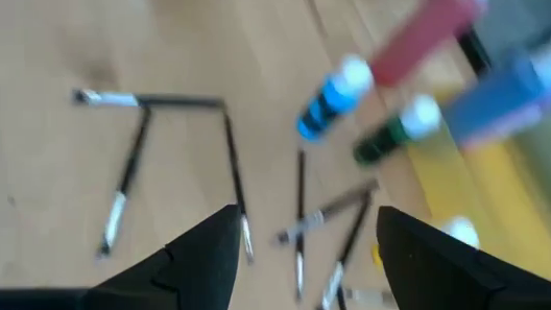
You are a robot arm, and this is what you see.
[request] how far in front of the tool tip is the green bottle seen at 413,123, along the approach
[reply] 19.0 cm
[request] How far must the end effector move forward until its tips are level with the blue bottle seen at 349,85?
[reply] 18.7 cm
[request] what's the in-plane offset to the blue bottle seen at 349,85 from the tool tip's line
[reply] 4.5 cm right / 1.7 cm up
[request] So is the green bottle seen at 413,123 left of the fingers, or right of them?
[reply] Right
